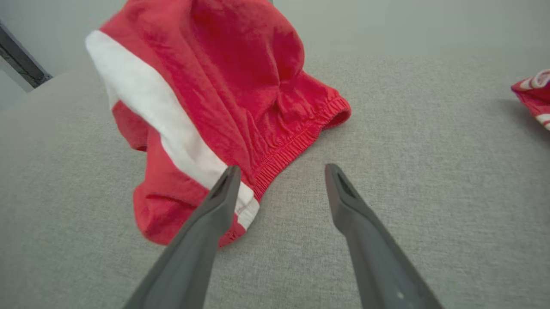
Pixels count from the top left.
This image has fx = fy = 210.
the elastic waistband at <296, 143> depth (from camera) (inches):
8
measured distance the surface at <40, 33> to the elastic waistband at <296, 143> (inches):
47
far object the surface at <180, 12> vs the surface at <40, 33>:
surface at <40, 33>
est. distance the surface at <127, 24> to the surface at <48, 283> (inches):
8
the surface at <127, 24> vs the surface at <60, 53> farther:
surface at <60, 53>
the surface at <461, 111> distance to camera (inches):
8
